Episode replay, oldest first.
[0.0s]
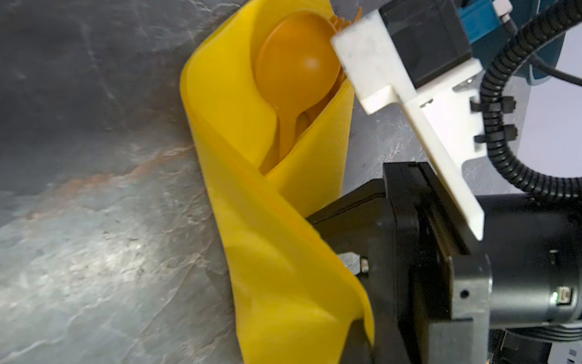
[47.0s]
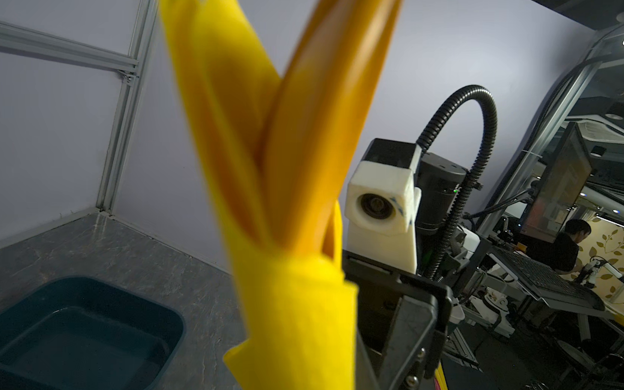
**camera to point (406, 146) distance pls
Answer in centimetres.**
about 14.2 cm

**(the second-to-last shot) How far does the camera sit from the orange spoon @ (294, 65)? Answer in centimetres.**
about 14.4 cm

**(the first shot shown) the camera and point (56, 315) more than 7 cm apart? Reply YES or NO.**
YES

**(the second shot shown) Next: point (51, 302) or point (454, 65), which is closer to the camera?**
point (51, 302)

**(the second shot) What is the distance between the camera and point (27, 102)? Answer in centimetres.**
about 49.7 cm

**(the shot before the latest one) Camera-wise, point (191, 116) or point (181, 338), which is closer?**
point (191, 116)

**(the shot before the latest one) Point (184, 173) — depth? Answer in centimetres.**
about 14.5 cm

